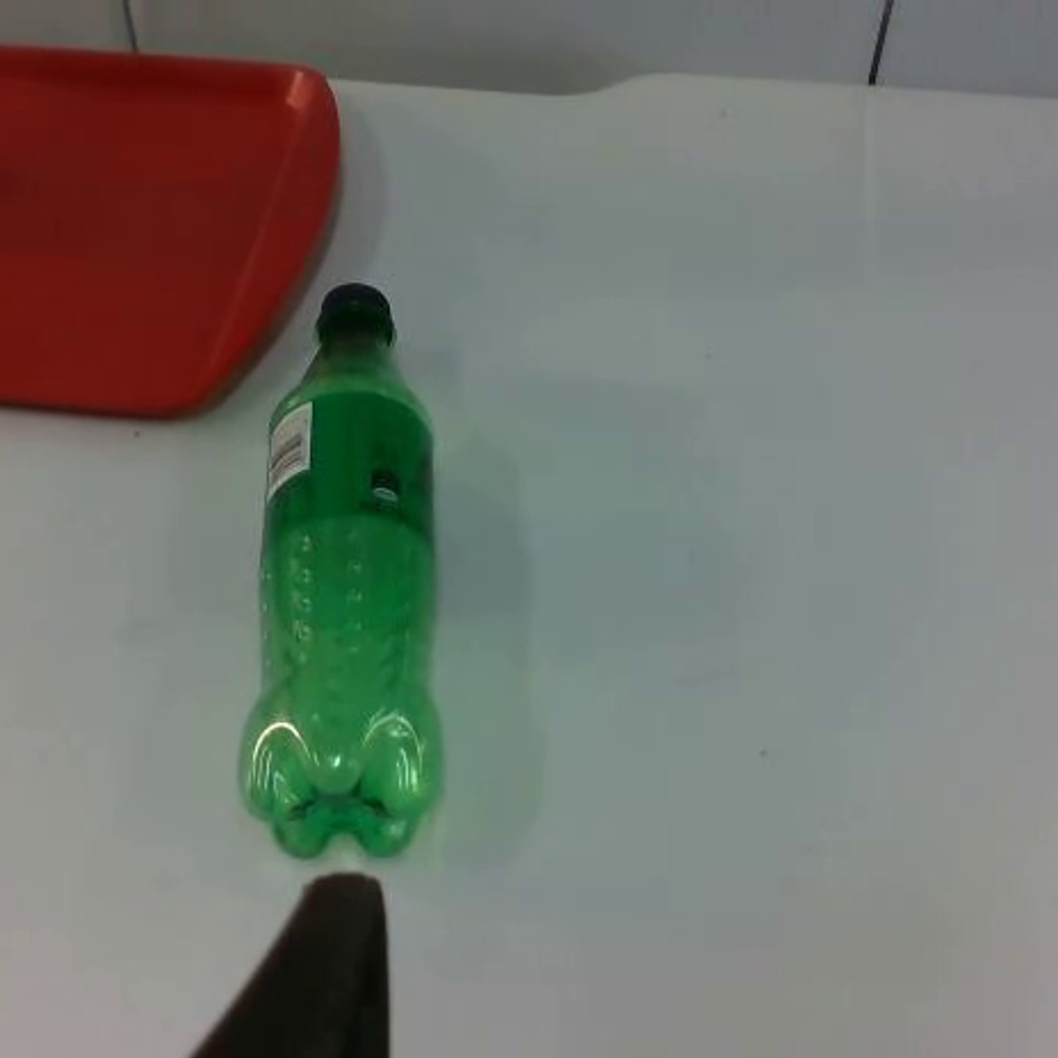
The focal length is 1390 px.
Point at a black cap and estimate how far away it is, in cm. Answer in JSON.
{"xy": [354, 308], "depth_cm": 54.7}
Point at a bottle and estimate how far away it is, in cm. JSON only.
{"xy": [340, 751], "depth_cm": 40.7}
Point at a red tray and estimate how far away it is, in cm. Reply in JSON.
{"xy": [108, 229], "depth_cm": 64.6}
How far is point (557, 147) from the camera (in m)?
0.691
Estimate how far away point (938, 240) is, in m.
0.638
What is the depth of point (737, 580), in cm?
51.0
